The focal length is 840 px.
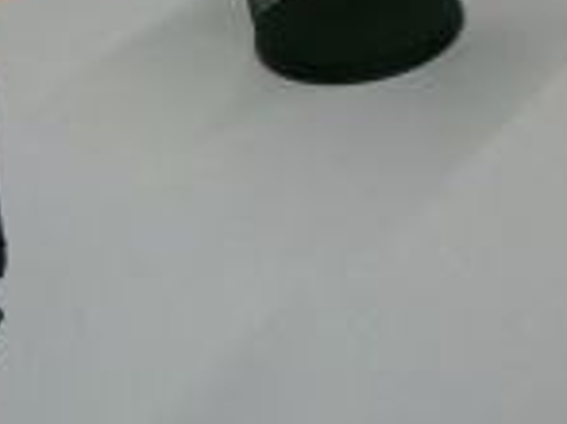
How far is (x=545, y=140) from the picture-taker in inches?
10.10

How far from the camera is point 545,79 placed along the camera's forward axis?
282mm

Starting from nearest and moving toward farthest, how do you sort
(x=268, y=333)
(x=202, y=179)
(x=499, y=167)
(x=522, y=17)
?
(x=268, y=333)
(x=499, y=167)
(x=202, y=179)
(x=522, y=17)

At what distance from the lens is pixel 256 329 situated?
0.221 metres

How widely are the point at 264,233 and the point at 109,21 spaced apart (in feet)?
0.601

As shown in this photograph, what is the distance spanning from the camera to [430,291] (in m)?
0.219

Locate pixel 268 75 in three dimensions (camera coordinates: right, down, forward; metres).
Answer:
(-0.005, -0.053, 0.323)

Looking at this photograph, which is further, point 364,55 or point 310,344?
point 364,55

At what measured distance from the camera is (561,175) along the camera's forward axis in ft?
0.795

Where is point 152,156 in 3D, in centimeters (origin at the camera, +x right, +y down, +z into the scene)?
(-4.5, -2.0, 29.3)

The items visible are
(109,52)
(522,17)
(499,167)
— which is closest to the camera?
(499,167)

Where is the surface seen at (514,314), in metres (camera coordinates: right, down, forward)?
(0.058, 0.025, 0.207)

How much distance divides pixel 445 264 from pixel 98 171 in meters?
0.130

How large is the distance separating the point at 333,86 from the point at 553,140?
0.283ft

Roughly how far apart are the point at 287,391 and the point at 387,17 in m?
0.147

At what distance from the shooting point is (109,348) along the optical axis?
0.741ft

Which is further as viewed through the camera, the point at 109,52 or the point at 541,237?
the point at 109,52

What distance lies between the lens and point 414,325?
0.210m

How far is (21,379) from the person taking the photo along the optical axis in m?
0.223

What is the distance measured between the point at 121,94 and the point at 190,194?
80mm

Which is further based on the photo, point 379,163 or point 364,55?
point 364,55

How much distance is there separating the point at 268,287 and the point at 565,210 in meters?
0.086

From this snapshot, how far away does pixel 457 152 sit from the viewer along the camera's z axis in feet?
0.856
